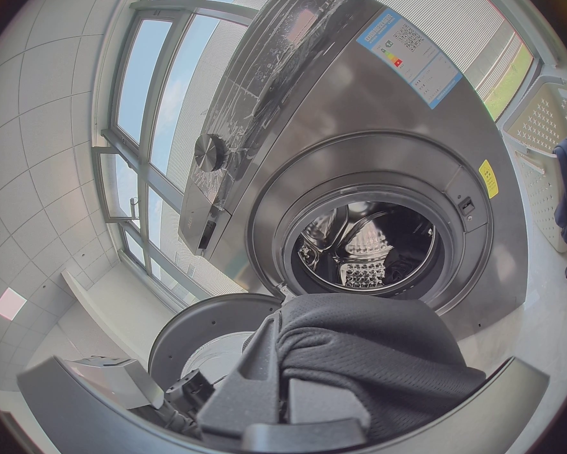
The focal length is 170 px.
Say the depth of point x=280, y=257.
around 32.1 cm
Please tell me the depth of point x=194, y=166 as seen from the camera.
around 26.9 cm
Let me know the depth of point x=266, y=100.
around 16.7 cm
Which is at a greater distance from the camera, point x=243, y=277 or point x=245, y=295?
point x=243, y=277
